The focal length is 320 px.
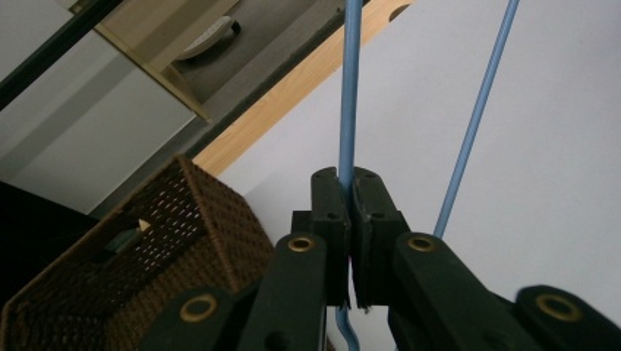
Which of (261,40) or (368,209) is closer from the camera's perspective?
(368,209)

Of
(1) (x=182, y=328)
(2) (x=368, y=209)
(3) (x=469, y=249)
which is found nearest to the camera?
(1) (x=182, y=328)

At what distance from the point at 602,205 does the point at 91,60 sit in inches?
55.85

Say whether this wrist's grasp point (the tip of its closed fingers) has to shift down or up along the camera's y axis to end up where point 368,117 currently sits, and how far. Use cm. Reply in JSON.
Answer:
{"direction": "up", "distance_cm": 8.2}

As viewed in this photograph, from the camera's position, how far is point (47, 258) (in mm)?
1150

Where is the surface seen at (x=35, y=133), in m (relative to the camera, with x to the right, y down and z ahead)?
(-1.017, -0.155, 1.165)

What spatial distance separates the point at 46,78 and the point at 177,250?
3.556ft

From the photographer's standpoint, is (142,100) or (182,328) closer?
(182,328)

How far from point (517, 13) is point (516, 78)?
9.7 centimetres

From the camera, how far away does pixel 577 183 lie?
27.8 centimetres

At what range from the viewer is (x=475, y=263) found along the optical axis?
285 millimetres

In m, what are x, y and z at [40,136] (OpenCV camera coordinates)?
(-1.012, -0.146, 1.178)

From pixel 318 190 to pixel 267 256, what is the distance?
0.25 meters

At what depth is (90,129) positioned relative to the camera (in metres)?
1.26

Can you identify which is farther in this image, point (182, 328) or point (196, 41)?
point (196, 41)

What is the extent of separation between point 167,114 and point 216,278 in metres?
1.21

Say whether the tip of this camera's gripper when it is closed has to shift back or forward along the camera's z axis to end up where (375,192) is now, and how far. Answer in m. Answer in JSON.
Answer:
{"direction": "back", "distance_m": 0.021}

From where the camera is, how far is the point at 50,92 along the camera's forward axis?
1.12m

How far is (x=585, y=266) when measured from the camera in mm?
251

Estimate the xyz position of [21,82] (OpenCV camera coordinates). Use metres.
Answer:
(-0.768, -0.247, 0.837)

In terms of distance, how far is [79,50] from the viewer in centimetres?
109.7

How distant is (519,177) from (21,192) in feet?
4.58

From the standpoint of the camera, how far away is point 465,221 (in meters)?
0.30

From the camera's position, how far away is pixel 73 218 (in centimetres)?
121.8

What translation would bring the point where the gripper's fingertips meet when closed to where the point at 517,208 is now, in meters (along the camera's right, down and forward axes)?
(0.180, 0.023, 0.176)

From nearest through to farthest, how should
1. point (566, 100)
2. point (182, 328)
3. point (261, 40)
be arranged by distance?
1. point (182, 328)
2. point (566, 100)
3. point (261, 40)

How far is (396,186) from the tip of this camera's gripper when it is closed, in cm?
25.1
